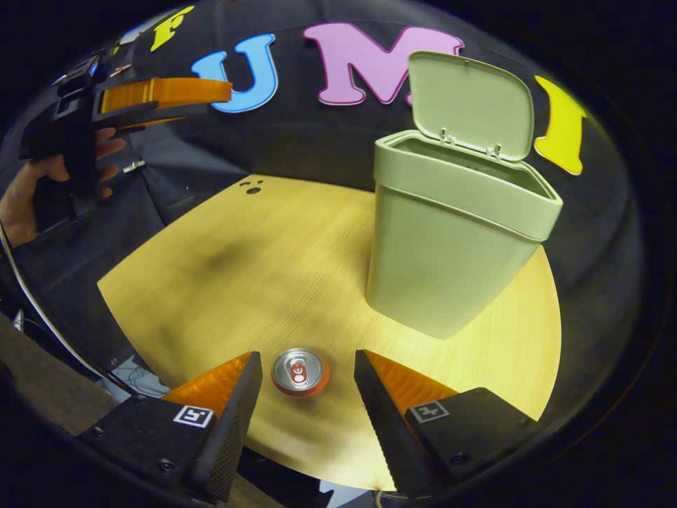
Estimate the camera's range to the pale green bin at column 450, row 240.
21.0 cm, roughly.

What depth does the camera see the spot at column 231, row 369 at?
About 10.9 cm.

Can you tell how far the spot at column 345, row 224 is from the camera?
55.1 cm.

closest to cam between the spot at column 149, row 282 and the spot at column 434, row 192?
The nearer one is the spot at column 434, row 192.

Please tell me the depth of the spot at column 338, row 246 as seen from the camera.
48.6 cm.

